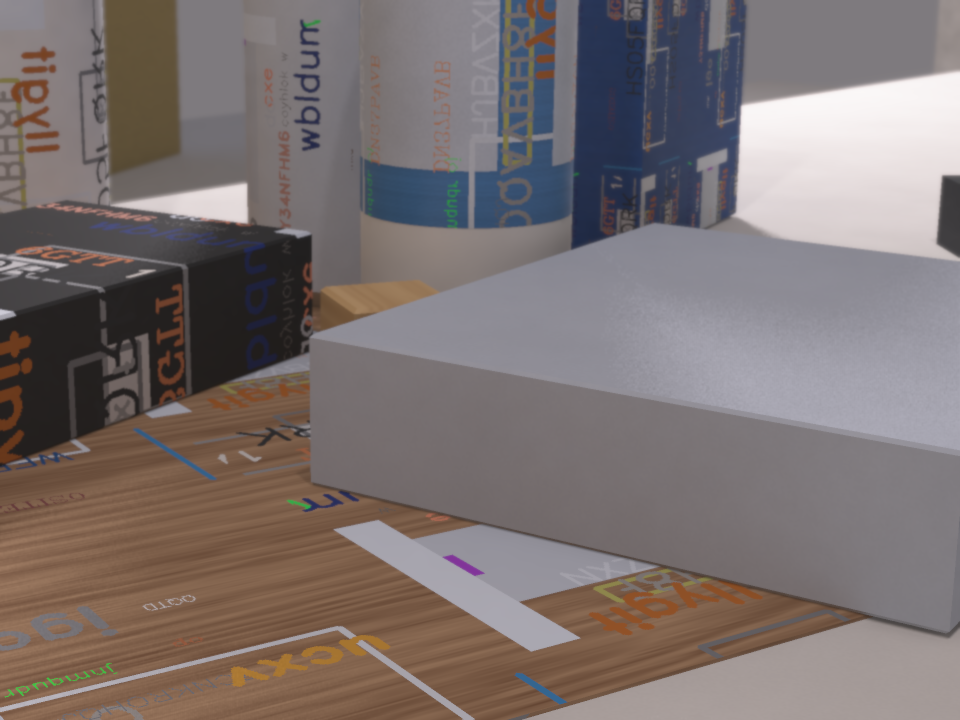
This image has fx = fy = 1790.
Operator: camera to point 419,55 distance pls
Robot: About 46.9 cm
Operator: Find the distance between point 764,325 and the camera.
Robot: About 40.0 cm
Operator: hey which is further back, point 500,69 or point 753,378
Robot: Point 500,69
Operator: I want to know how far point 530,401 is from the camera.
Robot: About 36.0 cm
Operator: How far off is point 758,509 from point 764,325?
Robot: About 7.4 cm
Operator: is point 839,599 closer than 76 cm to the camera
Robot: Yes
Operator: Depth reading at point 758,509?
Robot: About 33.7 cm
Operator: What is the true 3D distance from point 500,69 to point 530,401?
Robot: About 13.8 cm
